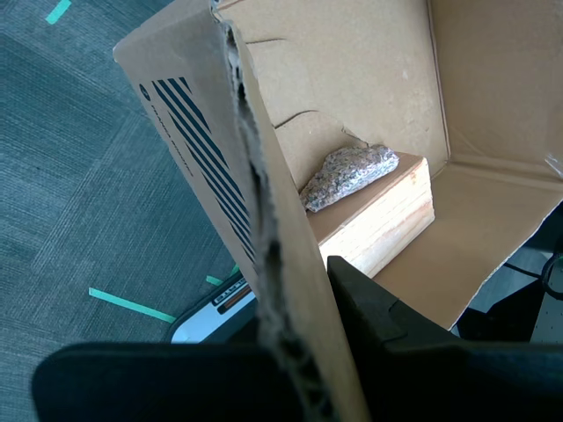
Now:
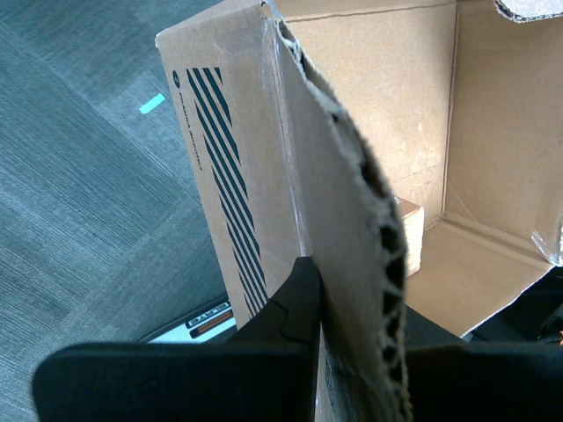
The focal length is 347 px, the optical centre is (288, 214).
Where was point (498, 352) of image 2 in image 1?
on the gripper
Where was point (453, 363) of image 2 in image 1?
on the gripper
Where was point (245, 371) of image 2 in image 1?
on the gripper
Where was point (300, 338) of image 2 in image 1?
on the gripper
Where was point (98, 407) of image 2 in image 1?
on the gripper
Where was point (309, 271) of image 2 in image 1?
on the gripper
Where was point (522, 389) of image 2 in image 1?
on the gripper
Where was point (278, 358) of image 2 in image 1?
on the gripper
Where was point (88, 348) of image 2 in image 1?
on the gripper
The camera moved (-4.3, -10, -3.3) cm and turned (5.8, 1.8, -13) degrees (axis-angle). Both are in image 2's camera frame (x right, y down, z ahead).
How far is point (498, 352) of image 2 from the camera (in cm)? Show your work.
Match in image 1: it moves with the camera, so can't triangulate
Estimated depth ≈ 3.4 cm
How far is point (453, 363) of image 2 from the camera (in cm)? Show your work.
Match in image 1: it moves with the camera, so can't triangulate
Estimated depth ≈ 3.7 cm
